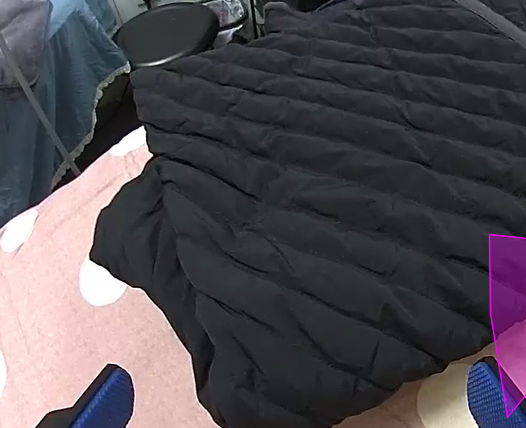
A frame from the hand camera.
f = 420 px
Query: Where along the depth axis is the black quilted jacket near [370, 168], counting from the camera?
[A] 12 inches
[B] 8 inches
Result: [B]
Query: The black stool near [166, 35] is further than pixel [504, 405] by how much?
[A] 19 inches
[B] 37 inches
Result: [B]
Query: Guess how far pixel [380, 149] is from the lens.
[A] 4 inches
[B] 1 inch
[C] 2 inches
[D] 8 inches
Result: [D]
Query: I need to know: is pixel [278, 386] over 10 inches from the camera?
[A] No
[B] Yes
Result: [A]
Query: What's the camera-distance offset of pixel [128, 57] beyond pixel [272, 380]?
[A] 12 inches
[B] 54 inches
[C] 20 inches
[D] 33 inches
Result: [D]
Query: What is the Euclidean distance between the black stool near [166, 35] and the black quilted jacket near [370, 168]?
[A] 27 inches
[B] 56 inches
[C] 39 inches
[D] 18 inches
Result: [C]
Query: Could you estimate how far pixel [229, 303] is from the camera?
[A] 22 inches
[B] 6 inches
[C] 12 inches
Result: [B]
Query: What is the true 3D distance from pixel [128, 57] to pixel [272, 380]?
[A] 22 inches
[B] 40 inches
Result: [B]
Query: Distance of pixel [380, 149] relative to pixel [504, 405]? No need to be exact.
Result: 6 inches
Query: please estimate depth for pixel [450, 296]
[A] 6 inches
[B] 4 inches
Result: [A]
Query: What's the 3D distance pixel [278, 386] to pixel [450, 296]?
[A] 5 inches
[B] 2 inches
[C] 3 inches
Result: [C]
